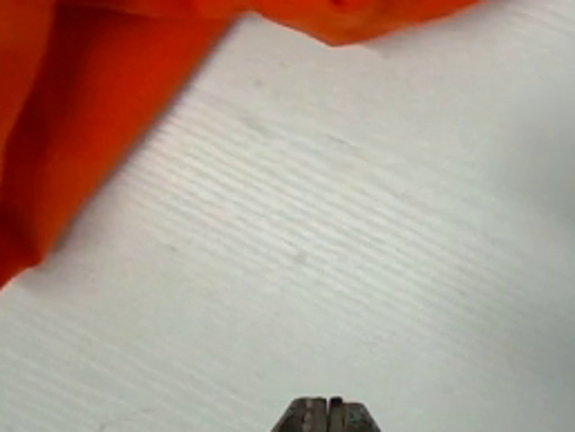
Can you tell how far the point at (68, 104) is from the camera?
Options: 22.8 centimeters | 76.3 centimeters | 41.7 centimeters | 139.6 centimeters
22.8 centimeters
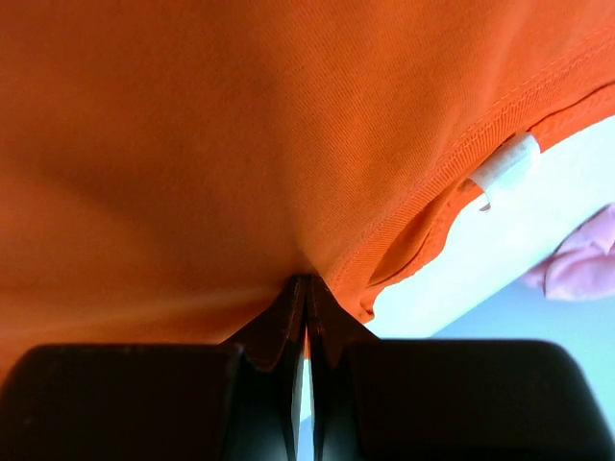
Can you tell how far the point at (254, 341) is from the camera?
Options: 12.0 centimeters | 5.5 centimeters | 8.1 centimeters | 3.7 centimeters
8.1 centimeters
